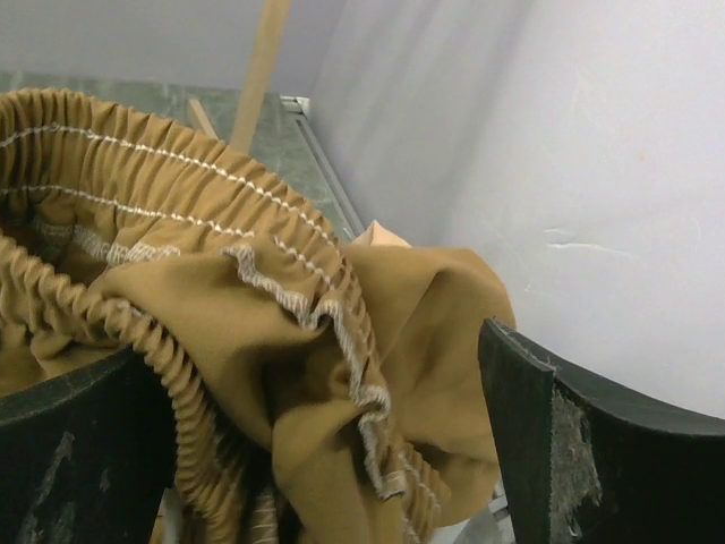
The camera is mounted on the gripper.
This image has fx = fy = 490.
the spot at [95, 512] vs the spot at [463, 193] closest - the spot at [95, 512]
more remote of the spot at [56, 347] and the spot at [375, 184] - the spot at [375, 184]
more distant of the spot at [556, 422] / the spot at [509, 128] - the spot at [509, 128]
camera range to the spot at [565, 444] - 87 mm
